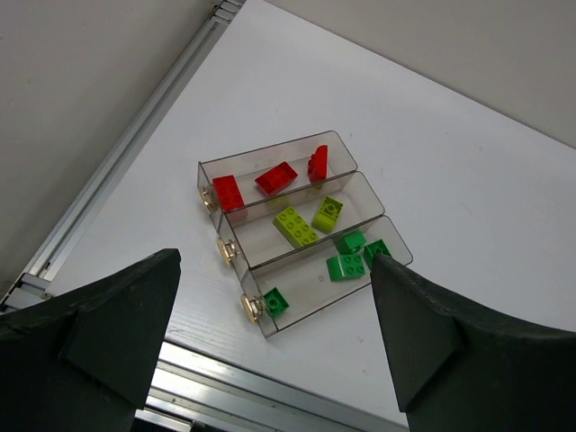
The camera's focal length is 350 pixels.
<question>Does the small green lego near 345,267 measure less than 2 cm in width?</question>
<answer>Nope.</answer>
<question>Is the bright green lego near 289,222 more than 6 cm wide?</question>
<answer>Nope.</answer>
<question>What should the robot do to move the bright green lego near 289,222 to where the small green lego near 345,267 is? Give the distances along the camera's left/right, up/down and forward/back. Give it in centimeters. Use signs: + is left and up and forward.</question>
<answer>-7.9, -6.4, -0.7</answer>
